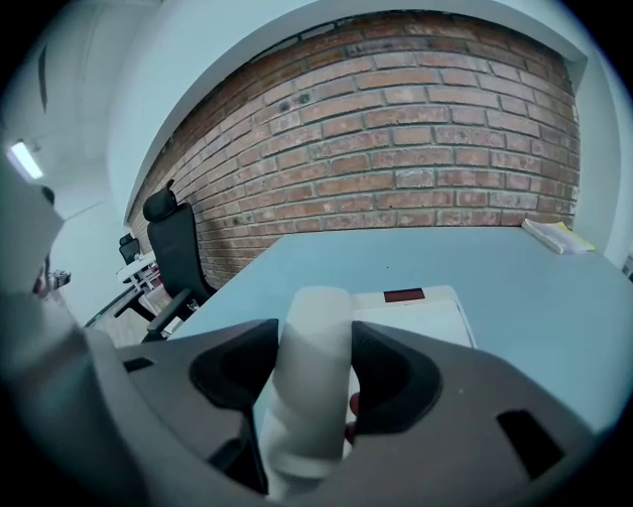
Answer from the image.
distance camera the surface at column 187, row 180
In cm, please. roughly 67.7 centimetres
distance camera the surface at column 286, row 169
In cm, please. roughly 47.8 centimetres
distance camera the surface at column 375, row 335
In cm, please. roughly 6.8 centimetres
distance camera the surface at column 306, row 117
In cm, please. roughly 36.9 centimetres
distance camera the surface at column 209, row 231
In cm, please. roughly 81.0 centimetres
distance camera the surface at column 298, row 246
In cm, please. roughly 47.4 centimetres
